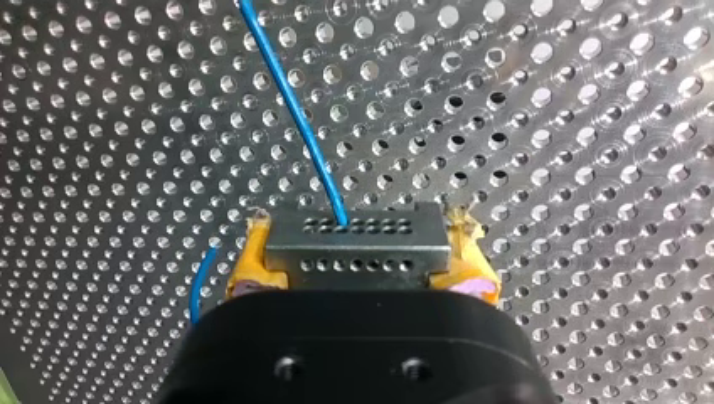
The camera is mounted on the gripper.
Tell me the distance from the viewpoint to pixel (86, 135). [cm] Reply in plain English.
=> Roughly 31.5 centimetres.
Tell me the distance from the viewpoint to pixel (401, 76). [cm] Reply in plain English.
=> Roughly 24.6 centimetres.
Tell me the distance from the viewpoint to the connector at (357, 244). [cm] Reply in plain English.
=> Roughly 11.8 centimetres.
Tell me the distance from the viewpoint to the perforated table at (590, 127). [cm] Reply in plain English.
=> Roughly 23.4 centimetres.
